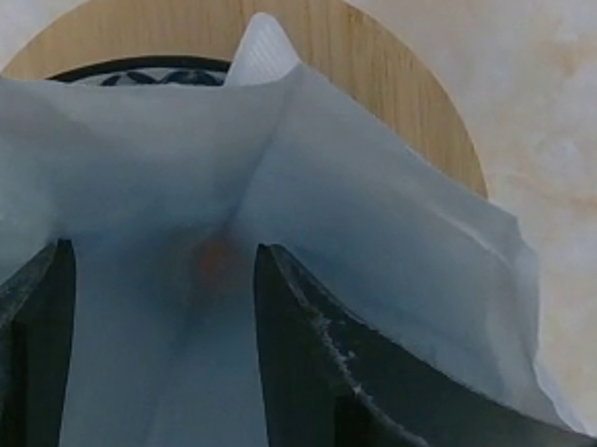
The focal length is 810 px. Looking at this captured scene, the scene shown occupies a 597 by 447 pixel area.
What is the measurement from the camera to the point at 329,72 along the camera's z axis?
6.74 inches

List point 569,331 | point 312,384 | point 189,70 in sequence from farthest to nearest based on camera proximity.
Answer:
point 569,331 > point 189,70 > point 312,384

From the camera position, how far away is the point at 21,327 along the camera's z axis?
0.322ft

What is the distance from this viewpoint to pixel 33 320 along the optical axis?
10.1cm

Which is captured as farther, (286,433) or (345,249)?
(345,249)

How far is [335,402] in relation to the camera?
8.2cm

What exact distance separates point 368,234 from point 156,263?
0.134ft

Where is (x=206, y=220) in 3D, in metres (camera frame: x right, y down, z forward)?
(-0.018, -0.001, 0.154)

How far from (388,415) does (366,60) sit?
0.354ft

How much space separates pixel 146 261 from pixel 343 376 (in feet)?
0.246

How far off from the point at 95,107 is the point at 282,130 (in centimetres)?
3.4

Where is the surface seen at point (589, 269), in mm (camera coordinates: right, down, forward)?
(110, 17, 329)

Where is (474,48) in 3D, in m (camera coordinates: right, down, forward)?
(0.067, -0.068, 0.315)

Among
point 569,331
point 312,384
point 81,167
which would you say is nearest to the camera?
point 312,384

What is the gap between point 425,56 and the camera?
31.4 centimetres

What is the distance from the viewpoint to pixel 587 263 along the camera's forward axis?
328mm

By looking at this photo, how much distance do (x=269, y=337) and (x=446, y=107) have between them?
72 millimetres

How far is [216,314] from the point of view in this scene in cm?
16.7

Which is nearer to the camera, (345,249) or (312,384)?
(312,384)

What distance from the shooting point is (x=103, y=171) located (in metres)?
0.139

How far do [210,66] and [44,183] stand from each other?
0.049 meters

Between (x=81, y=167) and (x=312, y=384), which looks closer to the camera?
(x=312, y=384)

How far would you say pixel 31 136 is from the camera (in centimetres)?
12.9
